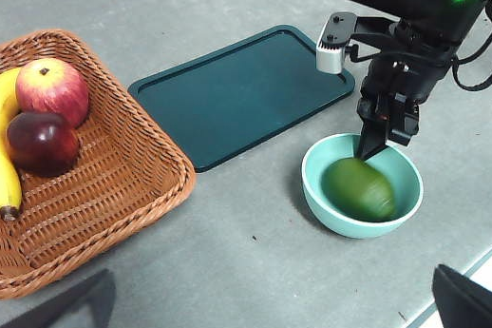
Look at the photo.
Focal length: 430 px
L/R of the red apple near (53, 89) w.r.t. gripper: left
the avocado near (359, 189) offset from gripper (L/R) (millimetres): right by 81
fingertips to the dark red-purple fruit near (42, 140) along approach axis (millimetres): 289
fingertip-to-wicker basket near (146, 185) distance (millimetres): 356
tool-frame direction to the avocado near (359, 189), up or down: down
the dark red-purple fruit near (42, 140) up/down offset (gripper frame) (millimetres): down by 41
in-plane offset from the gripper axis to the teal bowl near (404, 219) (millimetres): right by 117 and down by 107
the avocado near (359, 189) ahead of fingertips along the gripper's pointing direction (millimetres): 288
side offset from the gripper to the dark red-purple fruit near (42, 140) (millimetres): left by 221
